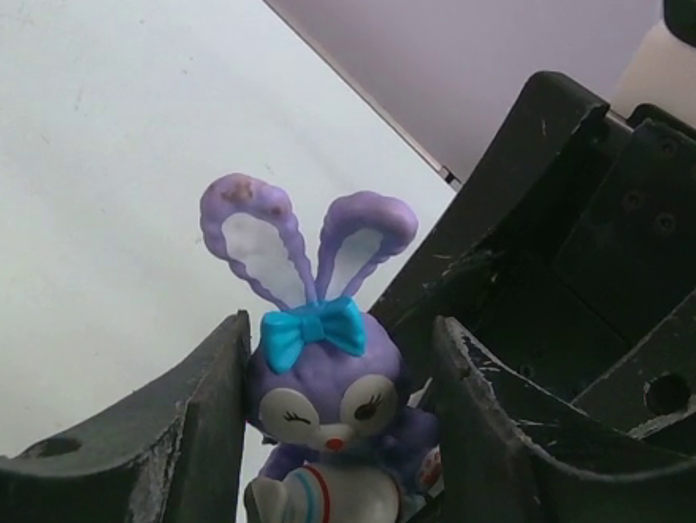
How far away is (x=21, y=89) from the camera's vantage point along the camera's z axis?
1.465 feet

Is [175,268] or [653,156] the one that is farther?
[175,268]

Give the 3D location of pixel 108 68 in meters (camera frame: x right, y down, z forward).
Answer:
(-0.193, -0.155, 0.496)

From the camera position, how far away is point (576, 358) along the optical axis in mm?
169

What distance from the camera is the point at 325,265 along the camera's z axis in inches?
5.01

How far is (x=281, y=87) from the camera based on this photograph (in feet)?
1.944

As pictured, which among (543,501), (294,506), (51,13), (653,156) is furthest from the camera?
(51,13)

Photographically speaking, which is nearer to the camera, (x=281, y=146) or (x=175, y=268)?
(x=175, y=268)

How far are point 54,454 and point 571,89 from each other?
14.5cm

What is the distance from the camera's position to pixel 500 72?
2.110ft

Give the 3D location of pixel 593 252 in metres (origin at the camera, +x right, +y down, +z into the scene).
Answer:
(0.066, -0.002, 0.166)

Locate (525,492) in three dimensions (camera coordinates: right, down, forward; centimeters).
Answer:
(2.0, 2.6, 6.9)

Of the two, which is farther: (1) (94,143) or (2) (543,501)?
(1) (94,143)

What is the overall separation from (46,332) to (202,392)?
1.068 feet

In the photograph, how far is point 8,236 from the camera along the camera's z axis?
15.47 inches

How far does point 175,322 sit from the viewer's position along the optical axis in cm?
42.6

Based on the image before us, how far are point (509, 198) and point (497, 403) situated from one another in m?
0.084

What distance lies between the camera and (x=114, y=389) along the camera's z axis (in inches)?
15.16

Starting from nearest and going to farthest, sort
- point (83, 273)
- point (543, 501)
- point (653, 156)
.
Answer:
point (543, 501) < point (653, 156) < point (83, 273)

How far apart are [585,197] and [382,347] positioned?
7.6 cm

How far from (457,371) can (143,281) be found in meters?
0.355

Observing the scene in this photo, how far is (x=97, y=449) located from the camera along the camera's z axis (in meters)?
0.075

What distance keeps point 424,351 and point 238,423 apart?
0.237ft
